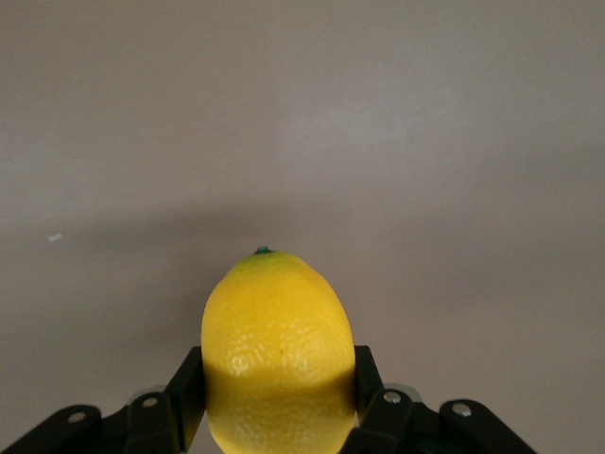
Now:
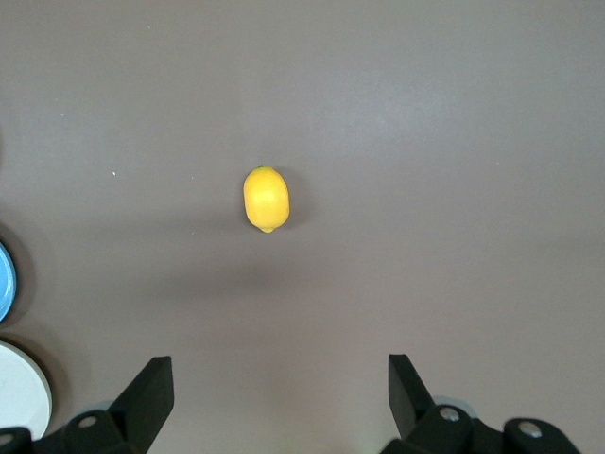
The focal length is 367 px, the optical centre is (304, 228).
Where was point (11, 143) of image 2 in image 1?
out of view
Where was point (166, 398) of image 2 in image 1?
on the gripper
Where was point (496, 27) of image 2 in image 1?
out of view
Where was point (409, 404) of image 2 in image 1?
on the gripper
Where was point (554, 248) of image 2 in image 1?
out of view
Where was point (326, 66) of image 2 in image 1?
[426, 37]
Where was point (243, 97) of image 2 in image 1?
[276, 99]
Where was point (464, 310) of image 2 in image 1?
out of view
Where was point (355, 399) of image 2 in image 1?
out of view
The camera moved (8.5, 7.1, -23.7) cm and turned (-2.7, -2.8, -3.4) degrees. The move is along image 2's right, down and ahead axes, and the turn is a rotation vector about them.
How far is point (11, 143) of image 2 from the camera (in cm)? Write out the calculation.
In image 1: out of view, so can't triangulate
Depth by eye ≈ 53.4 cm
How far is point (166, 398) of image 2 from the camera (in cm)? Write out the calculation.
In image 1: it moves with the camera, so can't triangulate
Depth by eye ≈ 14.3 cm
